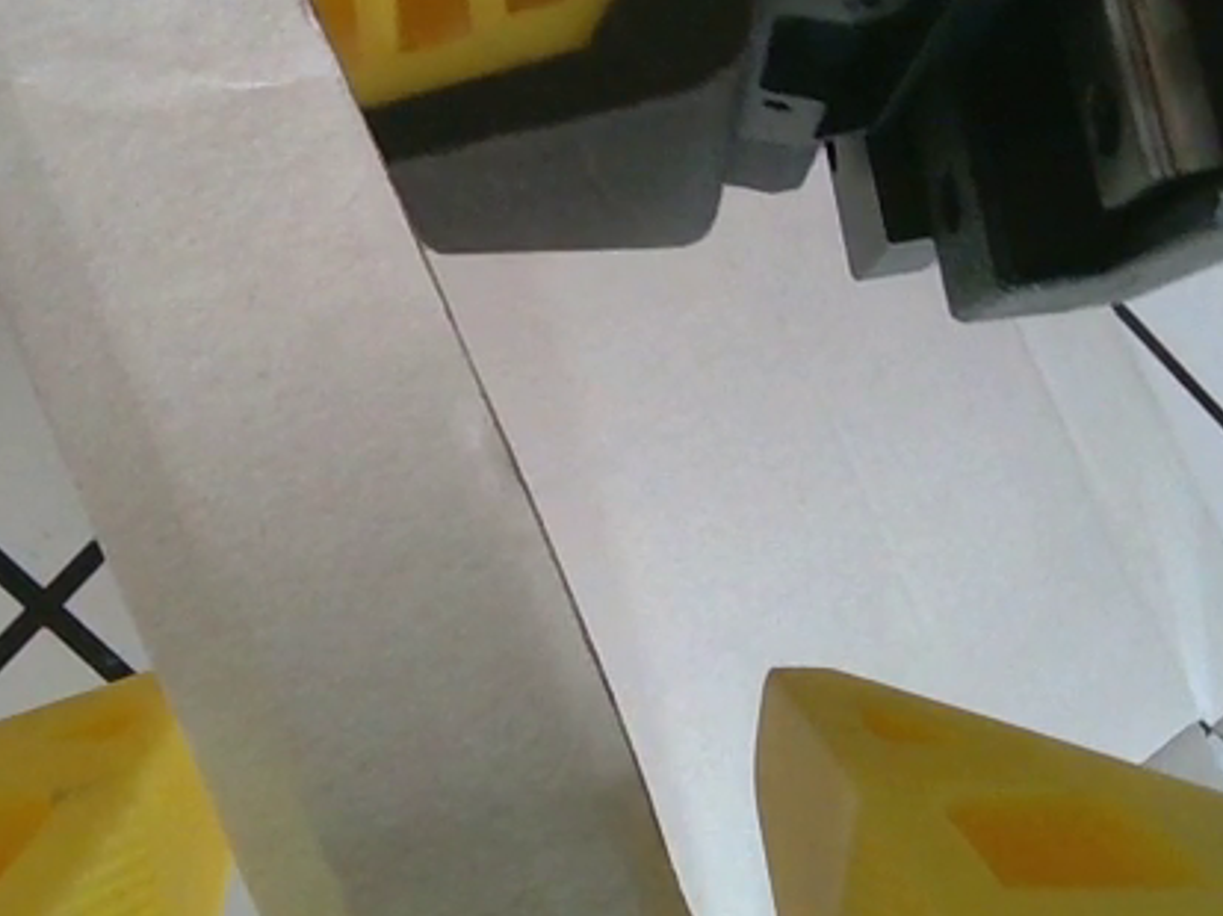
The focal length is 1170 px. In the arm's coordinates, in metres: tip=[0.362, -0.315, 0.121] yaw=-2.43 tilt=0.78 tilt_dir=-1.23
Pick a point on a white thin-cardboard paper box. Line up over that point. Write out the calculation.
White thin-cardboard paper box: pixel (790, 468)
Going straight down, the gripper lands at: (496, 721)
Offset right in the picture ≈ 0.102 m
Offset up in the picture ≈ 0.036 m
Picture right, in the arm's axes = (cos(yaw), sin(yaw)) = (cos(-2.43), sin(-2.43)) = (-0.757, -0.653)
Picture up, in the arm's axes = (-sin(yaw), cos(yaw)) = (0.653, -0.757)
Move = offset right × picture right + offset up × picture up = 0.102 × (-0.757, -0.653) + 0.036 × (0.653, -0.757) = (-0.054, -0.094) m
Target = tip + move = (0.362, -0.315) + (-0.054, -0.094) = (0.308, -0.409) m
Length of the move = √((-0.054)² + (-0.094)²) = 0.108 m
Already lined up (within 0.02 m)? 0.108 ≥ 0.02, so no
